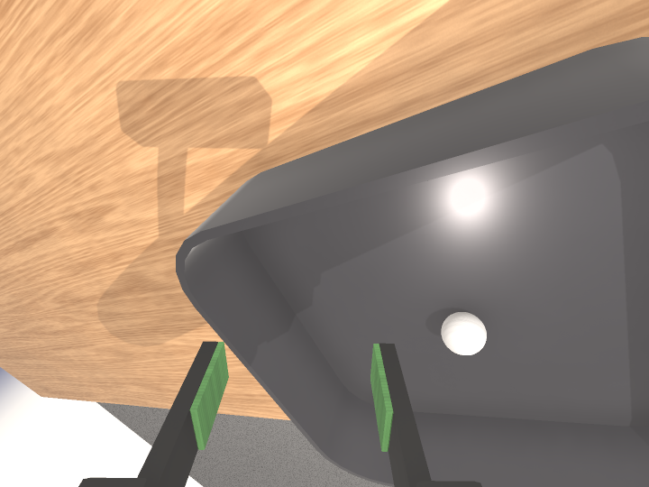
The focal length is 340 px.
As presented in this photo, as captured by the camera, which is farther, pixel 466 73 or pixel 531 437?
pixel 531 437

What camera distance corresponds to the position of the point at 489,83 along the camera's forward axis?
168 mm

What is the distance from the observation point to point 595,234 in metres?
0.19

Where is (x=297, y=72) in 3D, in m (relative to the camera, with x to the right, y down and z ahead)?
(-0.016, -0.097, 0.194)

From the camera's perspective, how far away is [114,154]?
0.916 feet

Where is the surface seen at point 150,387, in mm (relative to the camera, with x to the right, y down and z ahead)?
(-300, 247, 589)

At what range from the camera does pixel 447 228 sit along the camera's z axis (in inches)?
8.60

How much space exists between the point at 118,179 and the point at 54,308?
0.35 metres

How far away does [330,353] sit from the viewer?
0.35 metres

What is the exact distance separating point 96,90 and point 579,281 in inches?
13.74

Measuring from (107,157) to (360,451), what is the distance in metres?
0.36

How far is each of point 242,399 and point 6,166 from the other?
0.39m

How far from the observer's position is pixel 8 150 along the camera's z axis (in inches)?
12.57

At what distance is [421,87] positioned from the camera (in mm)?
178

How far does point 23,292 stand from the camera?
1.685 feet

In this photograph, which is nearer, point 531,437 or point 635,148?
point 635,148

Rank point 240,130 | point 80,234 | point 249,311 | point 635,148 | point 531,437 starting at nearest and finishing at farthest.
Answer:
point 635,148
point 240,130
point 249,311
point 531,437
point 80,234
